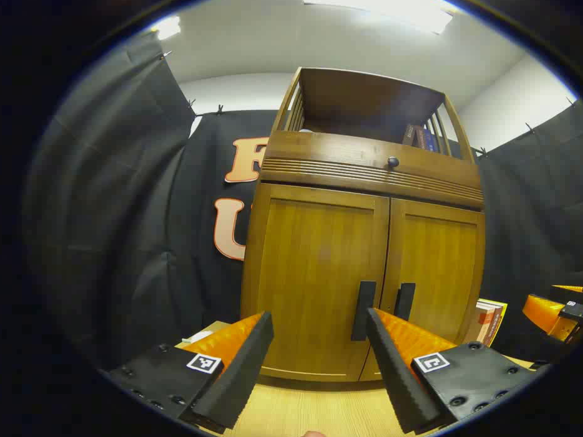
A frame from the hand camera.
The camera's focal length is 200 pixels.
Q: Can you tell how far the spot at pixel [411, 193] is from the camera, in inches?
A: 14.6 inches
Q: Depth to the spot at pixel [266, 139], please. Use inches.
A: 37.5 inches
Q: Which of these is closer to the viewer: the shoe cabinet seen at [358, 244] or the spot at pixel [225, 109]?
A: The shoe cabinet seen at [358, 244]
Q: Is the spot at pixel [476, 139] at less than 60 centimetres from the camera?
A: No
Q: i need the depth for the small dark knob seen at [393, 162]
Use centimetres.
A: 36.6 centimetres
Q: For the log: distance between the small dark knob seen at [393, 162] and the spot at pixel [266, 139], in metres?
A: 0.754 metres
